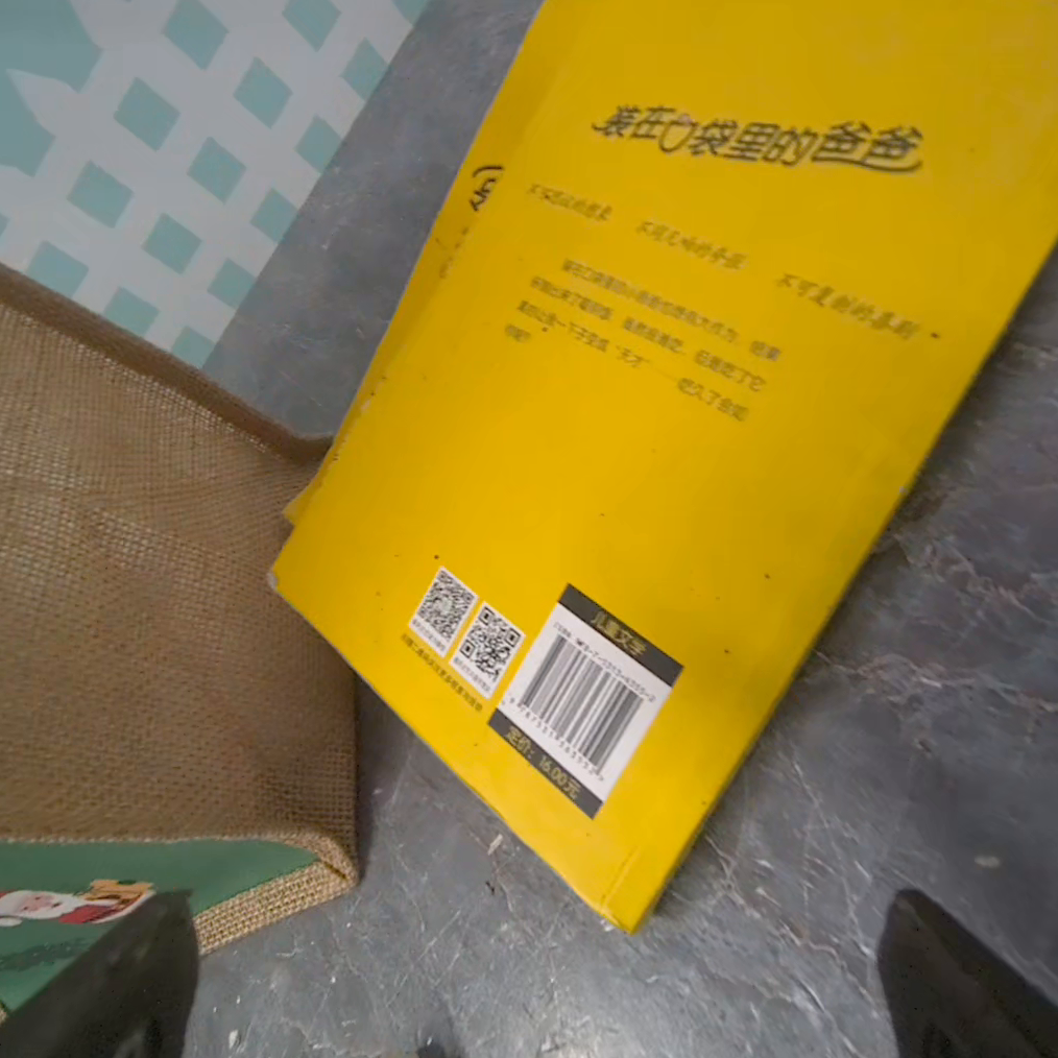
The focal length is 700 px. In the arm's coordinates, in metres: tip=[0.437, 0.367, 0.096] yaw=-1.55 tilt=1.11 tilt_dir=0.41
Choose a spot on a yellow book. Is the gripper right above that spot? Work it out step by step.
Yellow book: pixel (811, 154)
Spot straight below the gripper: (758, 959)
Error right in the image ≈ 0.053 m
Error up in the image ≈ 0.154 m
Image right, in the arm's axes = (cos(yaw), sin(yaw)) = (cos(-1.55), sin(-1.55)) = (0.021, -1.000)
Image up, in the arm's axes = (-sin(yaw), cos(yaw)) = (1.000, 0.021)
Move = error right × image right + error up × image up = 0.053 × (0.021, -1.000) + 0.154 × (1.000, 0.021) = (0.155, -0.050) m
Target = tip + move = (0.437, 0.367) + (0.155, -0.050) = (0.592, 0.317) m
Distance to move = √(0.155² + (-0.050)²) = 0.163 m
Lined up (within 0.02 m)? 0.163 ≥ 0.02, so no
